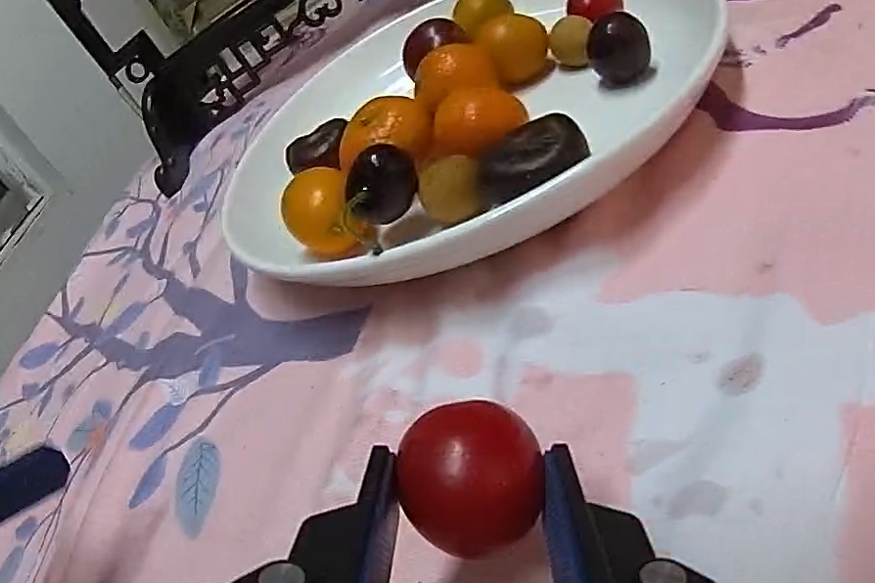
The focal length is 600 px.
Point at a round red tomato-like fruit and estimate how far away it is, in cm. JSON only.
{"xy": [469, 466], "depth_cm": 11.0}
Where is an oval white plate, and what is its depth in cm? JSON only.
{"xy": [680, 6], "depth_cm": 24.1}
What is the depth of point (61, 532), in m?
0.236
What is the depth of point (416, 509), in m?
0.114
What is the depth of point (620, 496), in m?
0.139
